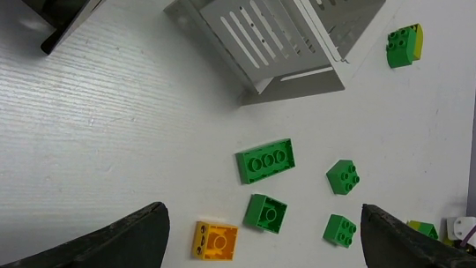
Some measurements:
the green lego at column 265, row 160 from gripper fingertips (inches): 8.0
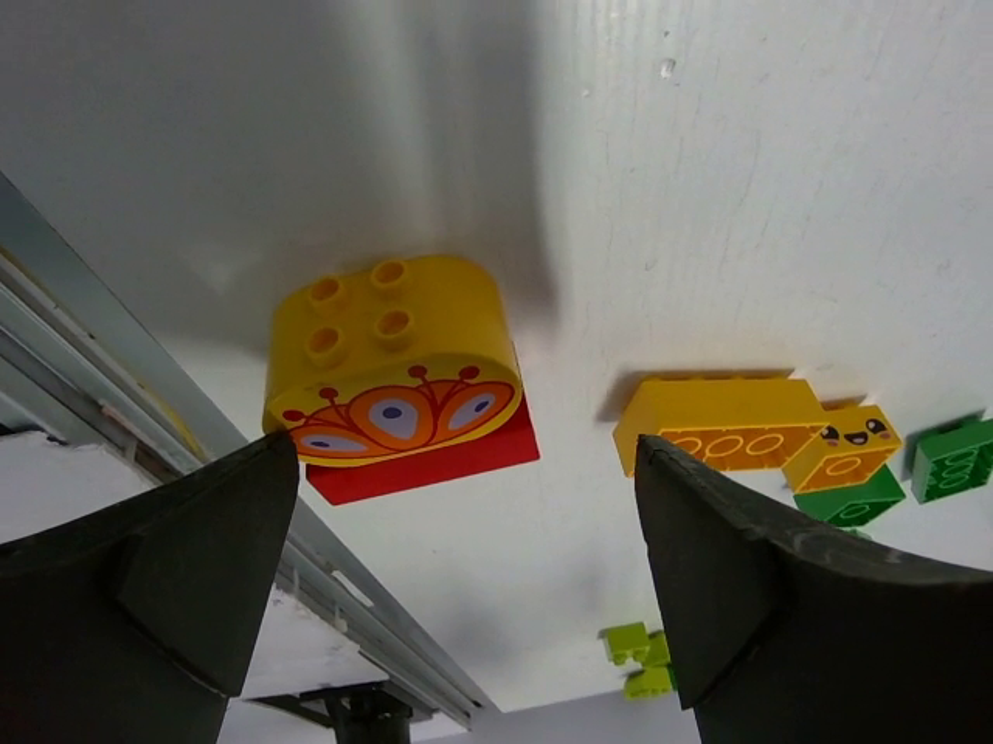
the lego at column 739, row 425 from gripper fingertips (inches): 3.9
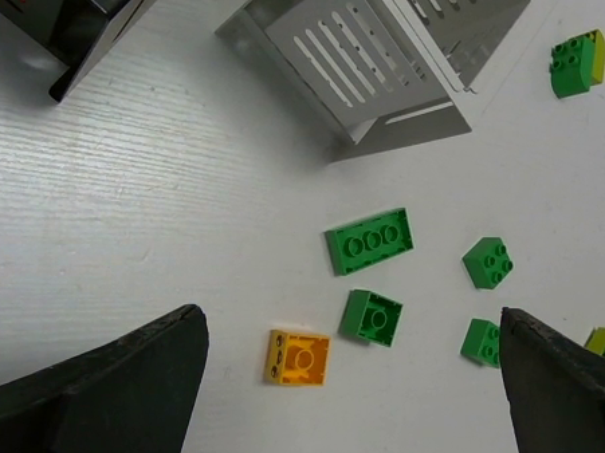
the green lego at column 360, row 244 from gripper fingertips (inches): 8.5
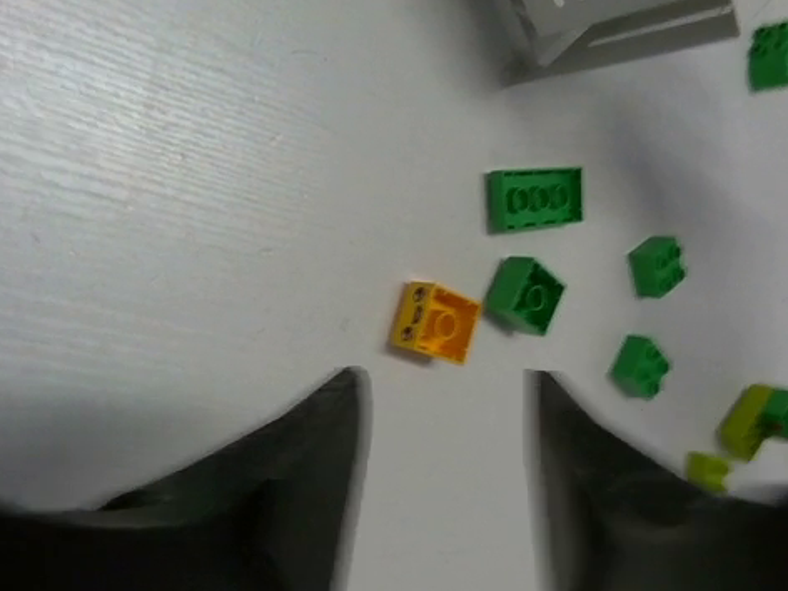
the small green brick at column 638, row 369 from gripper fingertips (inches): 11.7
